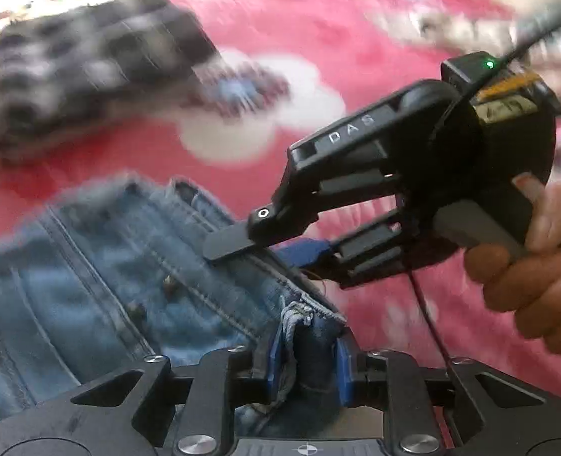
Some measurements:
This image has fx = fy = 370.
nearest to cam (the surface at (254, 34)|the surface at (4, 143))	the surface at (4, 143)
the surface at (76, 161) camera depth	308 mm
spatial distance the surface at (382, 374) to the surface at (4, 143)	345 mm
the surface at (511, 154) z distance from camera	150 mm
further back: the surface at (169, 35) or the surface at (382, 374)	the surface at (169, 35)
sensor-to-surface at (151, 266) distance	199 mm
